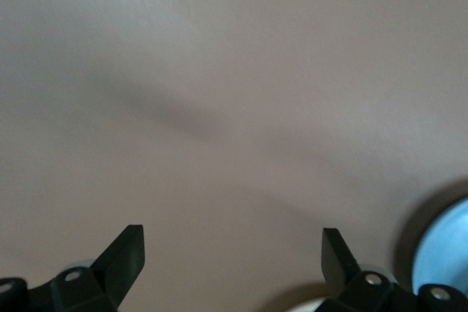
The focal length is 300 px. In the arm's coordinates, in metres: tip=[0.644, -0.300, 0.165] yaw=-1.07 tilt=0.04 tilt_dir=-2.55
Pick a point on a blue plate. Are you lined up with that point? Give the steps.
Blue plate: pixel (457, 255)
Going straight down, the gripper lands at: (242, 165)
Error right in the image ≈ 0.240 m
Error up in the image ≈ -0.107 m
Image right, in the arm's axes = (cos(yaw), sin(yaw)) = (cos(-1.07), sin(-1.07)) = (0.480, -0.877)
Image up, in the arm's axes = (-sin(yaw), cos(yaw)) = (0.877, 0.480)
Move = error right × image right + error up × image up = 0.240 × (0.480, -0.877) + (-0.107) × (0.877, 0.480) = (0.021, -0.262) m
New position = tip + move = (0.644, -0.300) + (0.021, -0.262) = (0.665, -0.562) m
Length of the move = √(0.021² + (-0.262)²) = 0.263 m
Lined up (within 0.02 m)? 0.263 ≥ 0.02, so no
